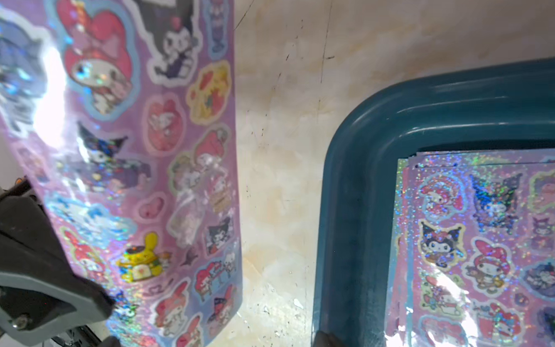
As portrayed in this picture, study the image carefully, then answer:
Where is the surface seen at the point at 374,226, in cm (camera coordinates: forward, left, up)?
(23.7, -7.2, -3.9)

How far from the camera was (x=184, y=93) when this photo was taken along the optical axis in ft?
0.281

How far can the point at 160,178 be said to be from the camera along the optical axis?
8.7cm

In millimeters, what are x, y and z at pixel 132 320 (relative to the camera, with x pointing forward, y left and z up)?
(109, 64, -60)

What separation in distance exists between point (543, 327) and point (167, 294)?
0.695ft

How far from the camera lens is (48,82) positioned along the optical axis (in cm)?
6.0

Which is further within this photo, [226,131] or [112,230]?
[226,131]

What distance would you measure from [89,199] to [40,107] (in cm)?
2.8

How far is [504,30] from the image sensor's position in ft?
0.691

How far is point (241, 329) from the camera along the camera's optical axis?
0.306m

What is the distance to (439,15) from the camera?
0.227m

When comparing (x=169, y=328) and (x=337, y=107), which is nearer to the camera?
(x=169, y=328)

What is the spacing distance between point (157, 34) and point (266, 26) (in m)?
0.246

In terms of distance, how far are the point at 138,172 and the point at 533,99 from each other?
0.680ft

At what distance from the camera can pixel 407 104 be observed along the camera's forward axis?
177 mm

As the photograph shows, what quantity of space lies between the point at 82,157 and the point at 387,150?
21.2 centimetres

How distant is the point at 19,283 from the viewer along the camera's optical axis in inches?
3.96

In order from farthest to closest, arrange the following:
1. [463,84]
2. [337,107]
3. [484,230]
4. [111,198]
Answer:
[337,107]
[484,230]
[463,84]
[111,198]

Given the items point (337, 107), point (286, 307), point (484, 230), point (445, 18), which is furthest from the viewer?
point (286, 307)

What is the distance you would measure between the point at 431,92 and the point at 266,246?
18.8 cm

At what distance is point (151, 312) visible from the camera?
108mm

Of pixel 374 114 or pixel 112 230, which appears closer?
pixel 112 230

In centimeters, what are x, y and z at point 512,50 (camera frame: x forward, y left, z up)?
(20.8, -13.8, 6.8)
